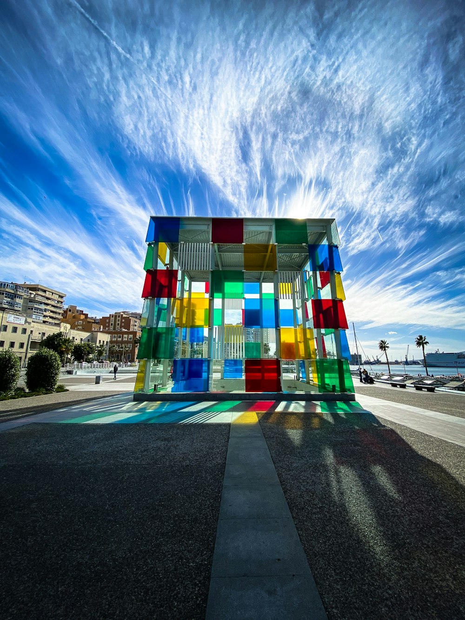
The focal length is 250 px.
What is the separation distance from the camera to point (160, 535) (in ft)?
11.1

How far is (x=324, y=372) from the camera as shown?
15461 mm

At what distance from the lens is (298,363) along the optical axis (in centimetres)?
2208

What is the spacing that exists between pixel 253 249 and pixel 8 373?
16.5m

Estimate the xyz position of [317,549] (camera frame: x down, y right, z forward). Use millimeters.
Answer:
(2939, 1041, 3119)

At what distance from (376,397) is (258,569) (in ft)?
53.5

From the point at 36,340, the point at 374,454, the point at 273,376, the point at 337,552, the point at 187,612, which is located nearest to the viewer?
the point at 187,612

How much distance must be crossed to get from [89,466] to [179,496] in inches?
99.9

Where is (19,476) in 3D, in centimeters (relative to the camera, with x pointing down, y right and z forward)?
(328, -418, 500)

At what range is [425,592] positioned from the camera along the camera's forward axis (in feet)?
8.29

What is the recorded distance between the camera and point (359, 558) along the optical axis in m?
2.97

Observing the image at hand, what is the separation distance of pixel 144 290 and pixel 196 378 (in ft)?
20.1

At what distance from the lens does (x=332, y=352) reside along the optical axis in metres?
15.4

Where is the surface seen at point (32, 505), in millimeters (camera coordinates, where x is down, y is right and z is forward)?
(3107, -3177, 4043)

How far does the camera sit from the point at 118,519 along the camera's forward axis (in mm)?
3717

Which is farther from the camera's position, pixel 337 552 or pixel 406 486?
pixel 406 486

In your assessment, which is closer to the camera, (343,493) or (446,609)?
(446,609)

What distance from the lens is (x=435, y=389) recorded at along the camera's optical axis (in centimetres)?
2309

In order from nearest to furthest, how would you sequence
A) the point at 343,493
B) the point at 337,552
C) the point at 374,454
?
1. the point at 337,552
2. the point at 343,493
3. the point at 374,454

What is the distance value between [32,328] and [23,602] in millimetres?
94961

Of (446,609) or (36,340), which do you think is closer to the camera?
(446,609)

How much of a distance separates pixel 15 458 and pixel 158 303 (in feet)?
33.5

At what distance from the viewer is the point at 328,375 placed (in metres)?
15.2
